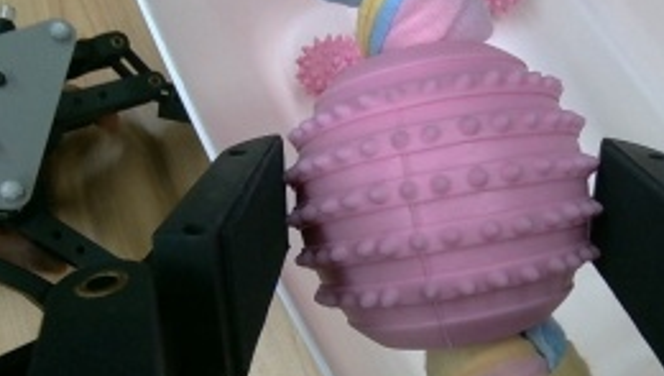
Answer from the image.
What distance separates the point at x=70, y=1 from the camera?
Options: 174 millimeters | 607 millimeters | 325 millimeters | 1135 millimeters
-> 325 millimeters
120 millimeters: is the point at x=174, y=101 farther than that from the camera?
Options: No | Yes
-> Yes
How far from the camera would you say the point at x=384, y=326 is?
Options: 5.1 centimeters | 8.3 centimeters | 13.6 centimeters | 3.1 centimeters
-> 8.3 centimeters
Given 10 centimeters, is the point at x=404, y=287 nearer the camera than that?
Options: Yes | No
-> Yes
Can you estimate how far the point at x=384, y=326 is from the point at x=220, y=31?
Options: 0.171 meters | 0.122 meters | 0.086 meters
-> 0.171 meters
